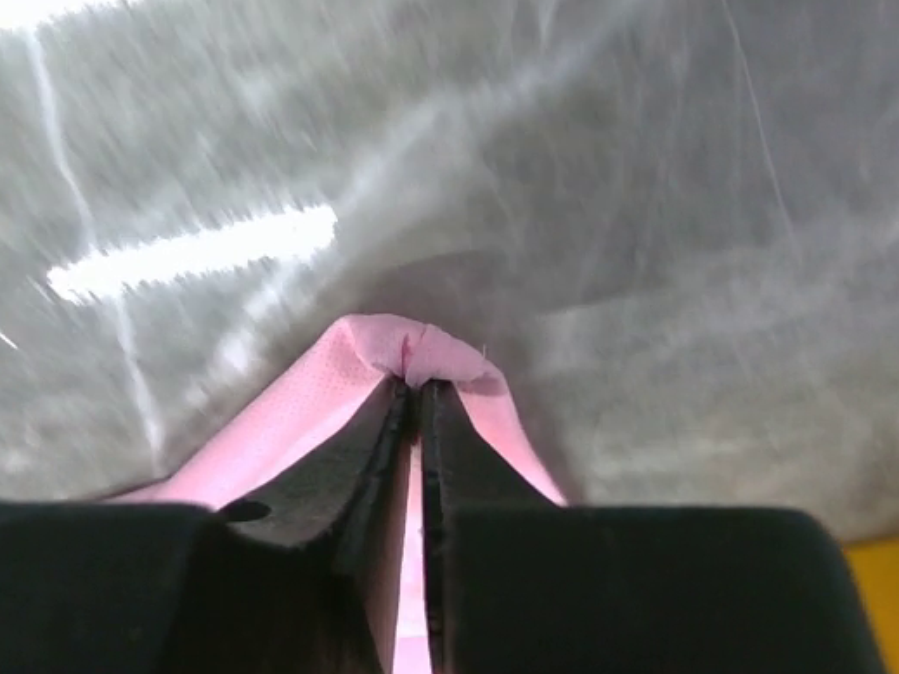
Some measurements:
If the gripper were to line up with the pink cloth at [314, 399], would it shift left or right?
left
